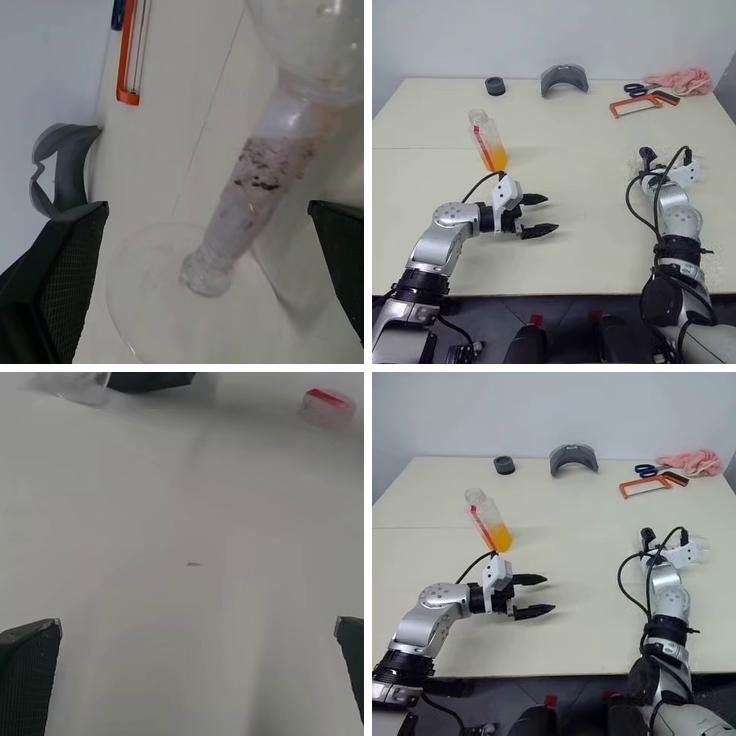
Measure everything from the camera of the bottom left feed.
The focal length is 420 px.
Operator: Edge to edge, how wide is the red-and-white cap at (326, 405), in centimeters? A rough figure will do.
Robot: 4 centimeters
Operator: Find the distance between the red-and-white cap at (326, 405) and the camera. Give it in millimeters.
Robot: Estimated at 313 millimeters.
